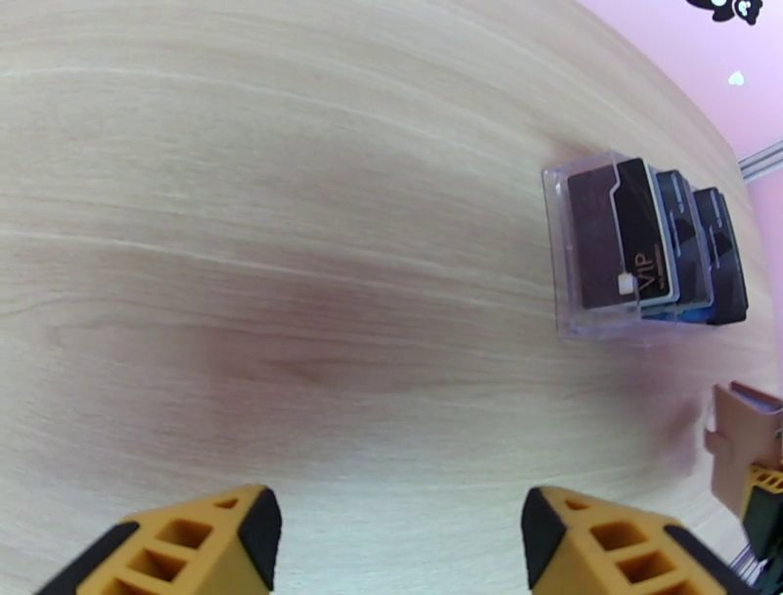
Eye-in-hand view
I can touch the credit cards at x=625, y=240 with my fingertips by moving 12.6 cm to the right, 2.5 cm up and 13.4 cm forward.
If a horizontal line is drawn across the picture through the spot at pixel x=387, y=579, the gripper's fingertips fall above it.
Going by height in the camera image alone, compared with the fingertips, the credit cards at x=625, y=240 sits higher.
